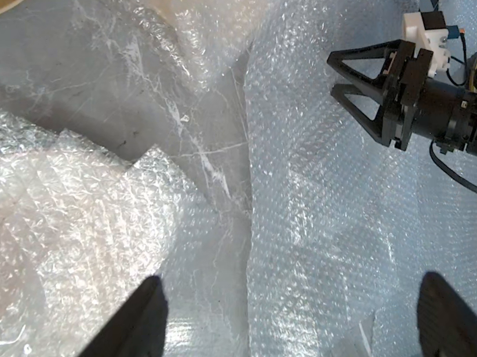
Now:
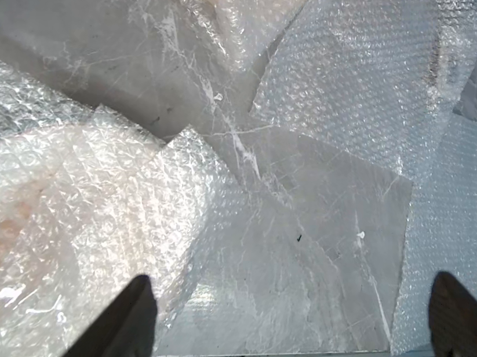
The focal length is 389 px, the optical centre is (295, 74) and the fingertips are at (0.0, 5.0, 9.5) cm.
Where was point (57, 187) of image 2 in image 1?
[20, 213]
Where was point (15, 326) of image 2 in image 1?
out of view
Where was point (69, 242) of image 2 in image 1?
[34, 270]
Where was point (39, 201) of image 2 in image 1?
[2, 229]
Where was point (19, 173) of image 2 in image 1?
out of view
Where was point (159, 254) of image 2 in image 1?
[128, 277]
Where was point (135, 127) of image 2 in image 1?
[100, 149]
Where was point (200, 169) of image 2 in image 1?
[167, 188]
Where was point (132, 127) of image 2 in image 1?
[98, 150]
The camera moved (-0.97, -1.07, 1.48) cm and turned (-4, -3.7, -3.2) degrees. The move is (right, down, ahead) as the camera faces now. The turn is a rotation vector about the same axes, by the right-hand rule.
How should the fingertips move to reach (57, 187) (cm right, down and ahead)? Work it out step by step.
In image 1: (20, 213)
Lens distortion: small
With the camera's turn undone = (20, 213) rotated by (4, 3.7, 3.2) degrees = (55, 164)
Disparity in y = 164 - 187 = -23 px
Pixels from centre = 164 - 74 = 90 px
Depth = (focal length * move down - pixels from centre * move ahead) / disparity = (389 * (-1.07) - 90 * 1.48) / (-23) = (-416.23 - 133.2) / (-23) = -549.43 / (-23) = 23.9 cm
Right of the camera: about -14.6 cm
Down from the camera: about 6.5 cm
From the fingertips = (right, down, depth) - fingertips = (-14.6, 6.5, 23.9) - (0.0, 5.0, 9.5) = (-14.6, 1.5, 14.4) cm
Between the fingers? no
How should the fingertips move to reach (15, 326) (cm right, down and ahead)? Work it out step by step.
In image 1: out of view, so can't triangulate
Depth by eye: about 21.4 cm
Right of the camera: about -15.4 cm
Down from the camera: about 13.0 cm
From the fingertips = (right, down, depth) - fingertips = (-15.4, 13.0, 21.4) - (0.0, 5.0, 9.5) = (-15.4, 8.0, 11.9) cm
Between the fingers? no
